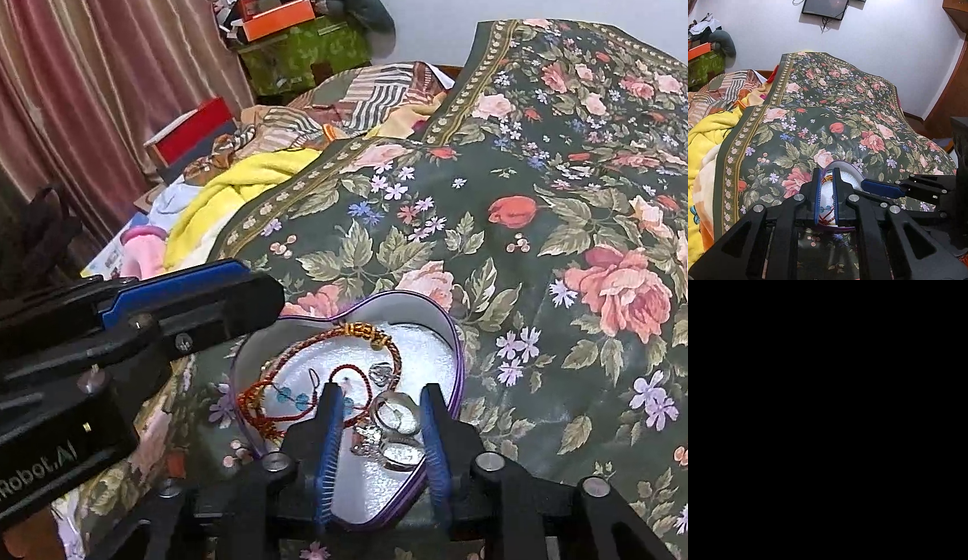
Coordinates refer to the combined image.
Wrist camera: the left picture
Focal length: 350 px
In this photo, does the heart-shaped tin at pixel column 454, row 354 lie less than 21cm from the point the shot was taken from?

yes

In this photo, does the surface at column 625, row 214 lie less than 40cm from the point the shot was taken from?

yes

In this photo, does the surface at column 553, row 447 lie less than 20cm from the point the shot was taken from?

yes

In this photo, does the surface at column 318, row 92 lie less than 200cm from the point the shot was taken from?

yes

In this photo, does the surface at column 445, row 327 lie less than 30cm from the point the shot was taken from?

yes

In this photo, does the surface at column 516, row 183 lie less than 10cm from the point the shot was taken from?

no

